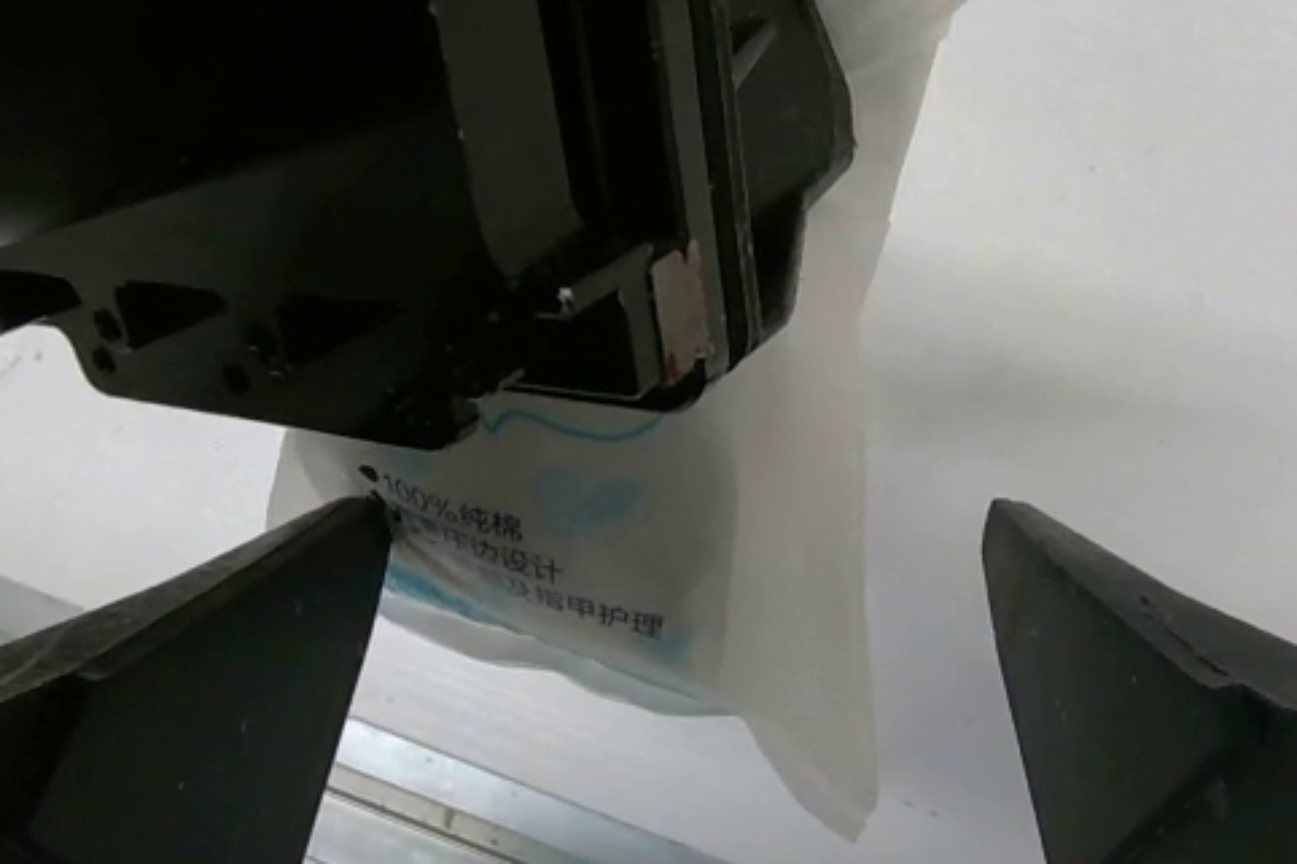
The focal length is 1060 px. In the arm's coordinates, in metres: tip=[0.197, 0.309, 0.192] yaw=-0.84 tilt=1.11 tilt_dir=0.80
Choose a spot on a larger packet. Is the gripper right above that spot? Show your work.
Larger packet: pixel (671, 563)
Spot straight below the gripper: (679, 531)
Error right in the image ≈ 0.002 m
Error up in the image ≈ -0.006 m
Image right, in the arm's axes = (cos(yaw), sin(yaw)) = (cos(-0.84), sin(-0.84)) = (0.667, -0.745)
Image up, in the arm's axes = (-sin(yaw), cos(yaw)) = (0.745, 0.667)
Move = error right × image right + error up × image up = 0.002 × (0.667, -0.745) + (-0.006) × (0.745, 0.667) = (-0.003, -0.005) m
Target = tip + move = (0.197, 0.309) + (-0.003, -0.005) = (0.194, 0.304) m
Distance to move = √((-0.003)² + (-0.005)²) = 0.006 m
Lined up (within 0.02 m)? 0.006 < 0.02, so yes
